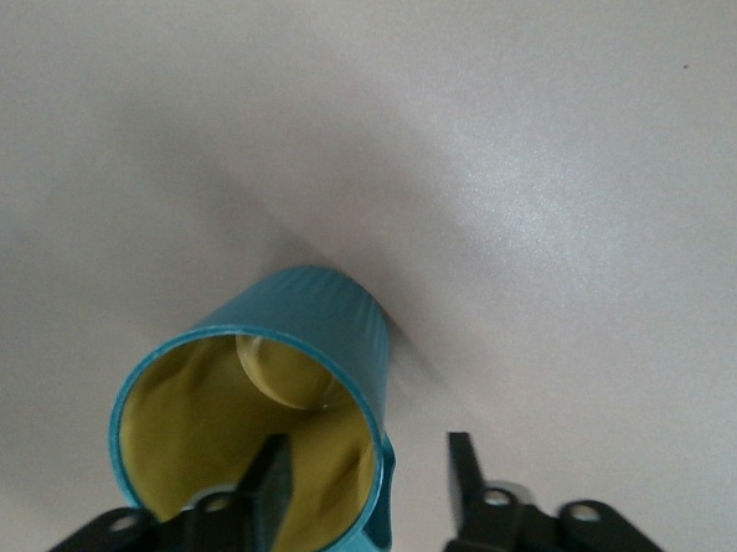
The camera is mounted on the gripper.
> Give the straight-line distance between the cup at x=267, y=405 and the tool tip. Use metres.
0.078 m away.
